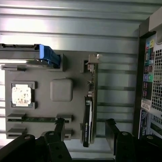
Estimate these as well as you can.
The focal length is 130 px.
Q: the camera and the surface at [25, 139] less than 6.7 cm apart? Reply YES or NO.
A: NO
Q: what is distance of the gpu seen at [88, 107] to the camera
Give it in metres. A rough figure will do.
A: 0.24 m
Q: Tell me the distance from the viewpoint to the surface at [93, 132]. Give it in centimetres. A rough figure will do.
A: 29 cm
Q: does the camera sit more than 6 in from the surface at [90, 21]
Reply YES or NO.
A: YES
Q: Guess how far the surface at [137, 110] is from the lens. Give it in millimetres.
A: 307 mm
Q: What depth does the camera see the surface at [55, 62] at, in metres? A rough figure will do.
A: 0.23 m
